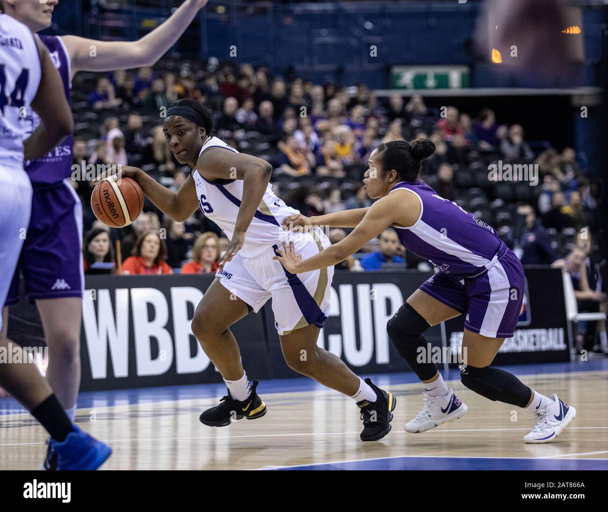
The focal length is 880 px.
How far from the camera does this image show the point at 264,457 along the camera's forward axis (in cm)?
458

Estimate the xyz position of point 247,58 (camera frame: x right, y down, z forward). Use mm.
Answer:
(-1294, -4498, 19969)

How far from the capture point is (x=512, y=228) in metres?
14.9

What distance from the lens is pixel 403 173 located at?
17.0ft

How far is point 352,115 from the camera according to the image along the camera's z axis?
57.1 ft

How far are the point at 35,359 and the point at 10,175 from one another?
531 cm

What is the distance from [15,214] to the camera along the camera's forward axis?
3111 millimetres

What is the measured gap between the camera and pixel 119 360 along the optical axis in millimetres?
8648

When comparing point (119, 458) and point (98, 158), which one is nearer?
point (119, 458)

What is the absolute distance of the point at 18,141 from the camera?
3.22 metres

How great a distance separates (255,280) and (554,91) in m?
18.5

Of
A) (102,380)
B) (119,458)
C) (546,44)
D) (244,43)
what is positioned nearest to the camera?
(119,458)

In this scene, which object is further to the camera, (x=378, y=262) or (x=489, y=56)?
(x=489, y=56)

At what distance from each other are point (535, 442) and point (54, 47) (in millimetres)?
3366

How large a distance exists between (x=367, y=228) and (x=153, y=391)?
14.5 ft

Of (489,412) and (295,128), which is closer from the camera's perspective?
(489,412)

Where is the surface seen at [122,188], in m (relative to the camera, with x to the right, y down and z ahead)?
(-1.05, -0.39, 5.07)

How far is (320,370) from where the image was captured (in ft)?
16.9

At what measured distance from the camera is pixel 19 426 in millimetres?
6223

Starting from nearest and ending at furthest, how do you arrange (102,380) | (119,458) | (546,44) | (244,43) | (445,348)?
(119,458), (102,380), (445,348), (546,44), (244,43)

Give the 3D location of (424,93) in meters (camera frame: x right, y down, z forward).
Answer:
(3.04, -4.10, 22.12)

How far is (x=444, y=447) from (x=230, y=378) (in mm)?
1356

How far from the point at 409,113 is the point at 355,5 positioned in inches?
167
